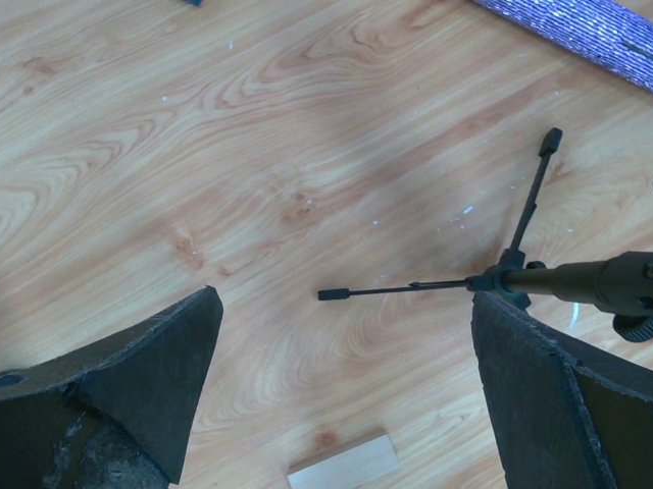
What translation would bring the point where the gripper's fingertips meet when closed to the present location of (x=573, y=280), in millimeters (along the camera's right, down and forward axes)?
(103, -3, 39)

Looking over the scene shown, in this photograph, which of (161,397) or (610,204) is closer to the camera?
(161,397)

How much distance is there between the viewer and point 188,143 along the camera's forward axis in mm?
336

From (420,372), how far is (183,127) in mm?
254

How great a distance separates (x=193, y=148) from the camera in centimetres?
33.5

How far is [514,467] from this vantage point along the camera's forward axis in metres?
0.108

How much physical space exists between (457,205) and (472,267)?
0.048m

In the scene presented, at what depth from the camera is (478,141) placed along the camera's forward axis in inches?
12.98

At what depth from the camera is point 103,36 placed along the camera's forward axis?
34.4cm

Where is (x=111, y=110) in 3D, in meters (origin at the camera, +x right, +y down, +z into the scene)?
(-0.161, -0.101, 0.339)

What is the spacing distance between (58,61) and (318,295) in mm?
266

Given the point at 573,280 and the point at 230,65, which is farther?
the point at 230,65

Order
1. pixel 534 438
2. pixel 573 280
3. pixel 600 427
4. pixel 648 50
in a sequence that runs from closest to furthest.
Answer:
pixel 600 427 < pixel 534 438 < pixel 573 280 < pixel 648 50

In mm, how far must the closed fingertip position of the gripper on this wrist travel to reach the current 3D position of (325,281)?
176

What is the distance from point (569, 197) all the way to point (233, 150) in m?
0.256

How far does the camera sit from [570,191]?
0.325 metres

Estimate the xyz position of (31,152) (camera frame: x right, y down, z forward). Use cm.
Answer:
(-22.0, -6.9, 33.8)

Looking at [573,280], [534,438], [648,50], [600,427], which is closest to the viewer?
[600,427]

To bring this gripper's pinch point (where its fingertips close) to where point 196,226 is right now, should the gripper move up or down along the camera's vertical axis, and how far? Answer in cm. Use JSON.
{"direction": "up", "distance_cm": 3.2}

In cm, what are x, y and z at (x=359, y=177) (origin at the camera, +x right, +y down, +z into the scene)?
(2.5, -5.0, 33.0)

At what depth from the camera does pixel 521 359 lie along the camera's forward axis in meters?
0.105

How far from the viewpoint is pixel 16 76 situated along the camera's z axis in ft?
1.125

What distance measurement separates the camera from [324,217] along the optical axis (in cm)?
32.9

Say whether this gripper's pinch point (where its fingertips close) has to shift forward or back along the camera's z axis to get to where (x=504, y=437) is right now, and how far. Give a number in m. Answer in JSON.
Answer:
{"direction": "back", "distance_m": 0.035}

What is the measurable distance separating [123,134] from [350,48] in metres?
0.183

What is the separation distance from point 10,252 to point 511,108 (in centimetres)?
39.0

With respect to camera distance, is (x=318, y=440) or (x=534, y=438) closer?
(x=534, y=438)
